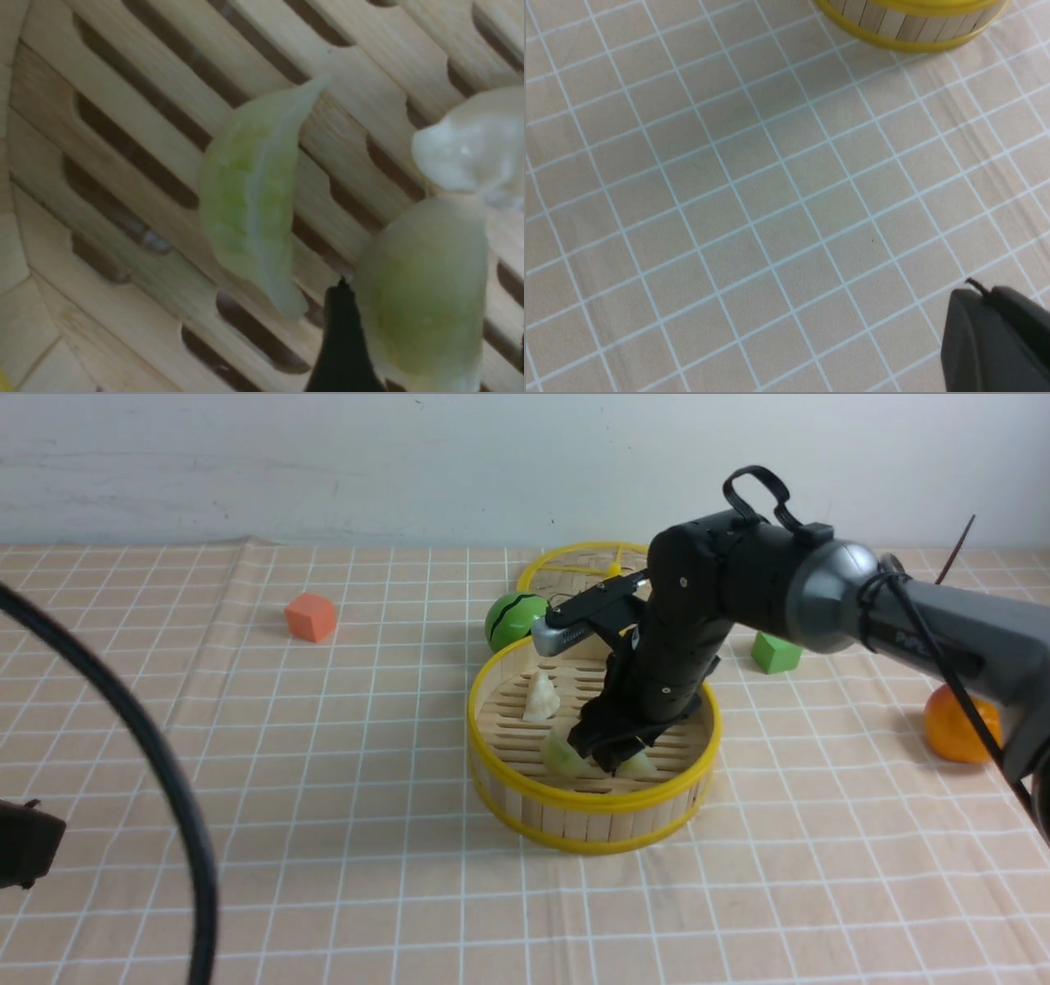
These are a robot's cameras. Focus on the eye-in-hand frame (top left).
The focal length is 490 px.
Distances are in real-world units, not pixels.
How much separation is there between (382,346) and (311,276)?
2.7 centimetres

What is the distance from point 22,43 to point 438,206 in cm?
11.1

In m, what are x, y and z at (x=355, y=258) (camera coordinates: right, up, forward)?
(0.026, -0.017, 0.135)

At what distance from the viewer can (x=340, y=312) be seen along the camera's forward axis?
3.86 inches

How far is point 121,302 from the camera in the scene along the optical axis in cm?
13.5

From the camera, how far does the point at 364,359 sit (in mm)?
84

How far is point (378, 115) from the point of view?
5.11 inches

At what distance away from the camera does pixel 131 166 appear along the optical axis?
0.131 metres

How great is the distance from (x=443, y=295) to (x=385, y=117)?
4.7cm

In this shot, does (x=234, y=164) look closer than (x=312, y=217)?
Yes

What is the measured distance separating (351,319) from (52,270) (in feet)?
0.269

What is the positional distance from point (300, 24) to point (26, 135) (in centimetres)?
7.6

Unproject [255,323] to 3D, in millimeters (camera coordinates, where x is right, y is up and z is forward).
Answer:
(-2, -36, 140)

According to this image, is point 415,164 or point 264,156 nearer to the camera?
point 264,156

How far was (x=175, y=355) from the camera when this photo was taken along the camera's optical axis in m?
0.138

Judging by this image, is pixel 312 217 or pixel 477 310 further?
pixel 312 217

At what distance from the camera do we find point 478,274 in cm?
11.3

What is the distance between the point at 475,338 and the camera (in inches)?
4.44

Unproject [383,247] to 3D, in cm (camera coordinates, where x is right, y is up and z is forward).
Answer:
(3.0, -1.3, 12.4)

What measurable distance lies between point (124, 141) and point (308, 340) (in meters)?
0.075

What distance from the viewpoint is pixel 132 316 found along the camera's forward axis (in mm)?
136
